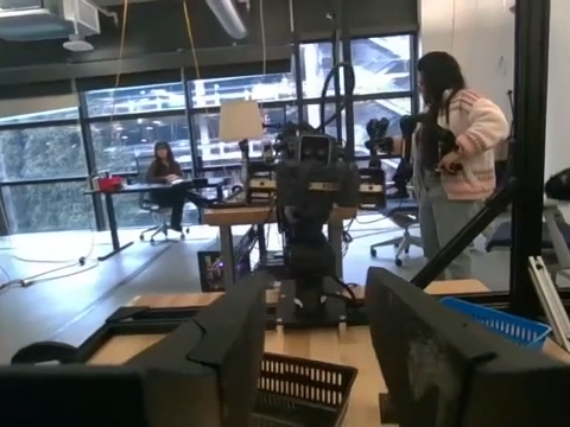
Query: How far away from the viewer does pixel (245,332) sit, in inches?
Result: 2.9in
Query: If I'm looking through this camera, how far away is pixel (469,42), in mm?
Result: 3515mm
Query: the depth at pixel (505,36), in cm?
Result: 343.8cm
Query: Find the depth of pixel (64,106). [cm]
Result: 446.5cm
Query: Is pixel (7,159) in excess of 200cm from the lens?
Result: Yes
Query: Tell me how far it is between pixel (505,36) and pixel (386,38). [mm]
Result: 1065mm
